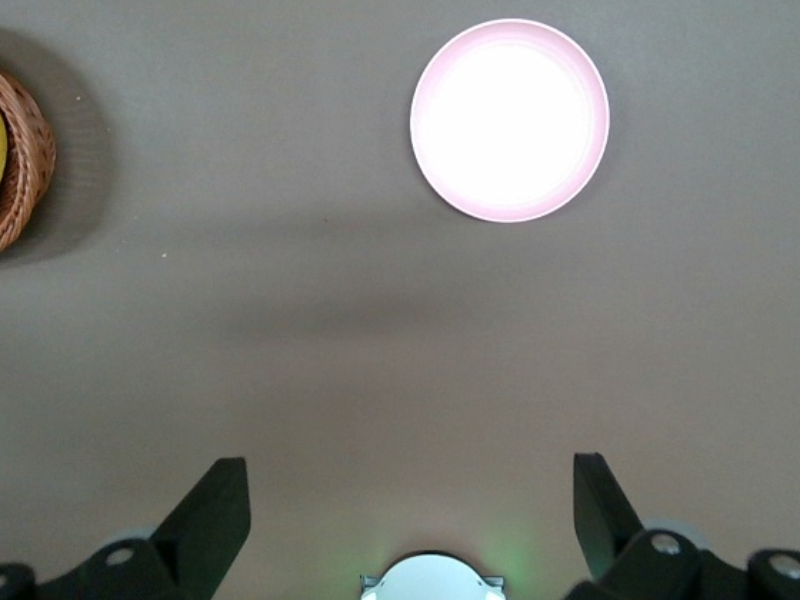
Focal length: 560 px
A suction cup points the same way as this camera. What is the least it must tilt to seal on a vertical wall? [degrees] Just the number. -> 71
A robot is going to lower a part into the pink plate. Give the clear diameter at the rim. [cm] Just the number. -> 18
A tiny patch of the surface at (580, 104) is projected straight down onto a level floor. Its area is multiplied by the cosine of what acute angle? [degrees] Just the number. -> 10
